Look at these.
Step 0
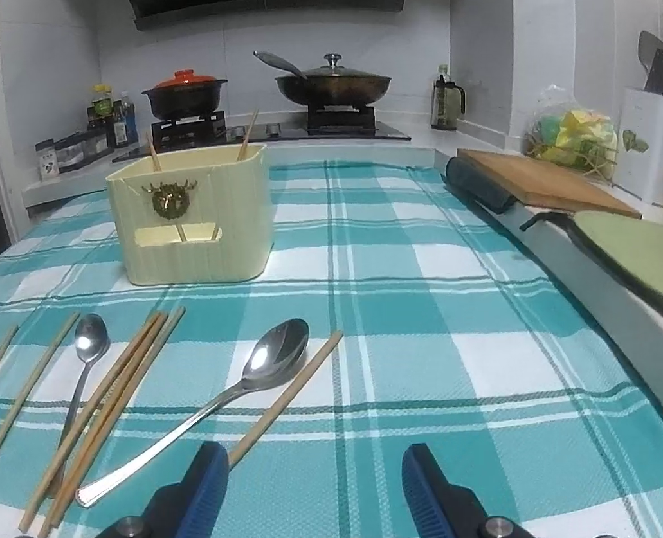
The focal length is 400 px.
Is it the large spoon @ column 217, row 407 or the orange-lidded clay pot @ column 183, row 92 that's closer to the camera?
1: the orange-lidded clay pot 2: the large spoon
2
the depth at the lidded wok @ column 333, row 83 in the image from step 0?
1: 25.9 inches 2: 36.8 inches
2
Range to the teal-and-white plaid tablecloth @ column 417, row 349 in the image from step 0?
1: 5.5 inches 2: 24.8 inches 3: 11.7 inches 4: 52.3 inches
3
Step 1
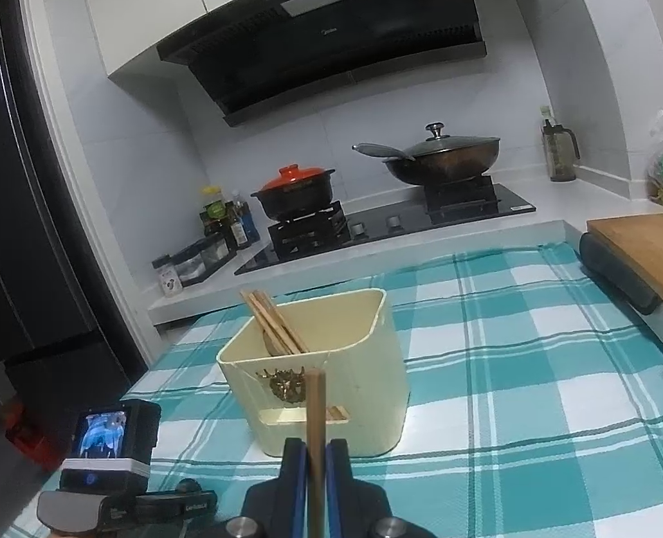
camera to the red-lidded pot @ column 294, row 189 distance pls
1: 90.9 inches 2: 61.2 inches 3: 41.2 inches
3
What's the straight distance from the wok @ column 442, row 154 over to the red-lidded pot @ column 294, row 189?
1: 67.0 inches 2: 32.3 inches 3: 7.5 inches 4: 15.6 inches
4
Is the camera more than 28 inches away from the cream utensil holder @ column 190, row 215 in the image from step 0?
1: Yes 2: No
2
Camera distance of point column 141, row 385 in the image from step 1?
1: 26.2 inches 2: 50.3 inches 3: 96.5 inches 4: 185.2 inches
1
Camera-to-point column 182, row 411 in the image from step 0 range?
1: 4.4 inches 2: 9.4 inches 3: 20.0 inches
2
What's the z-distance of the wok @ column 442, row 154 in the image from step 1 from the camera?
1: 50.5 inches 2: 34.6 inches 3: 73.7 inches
2
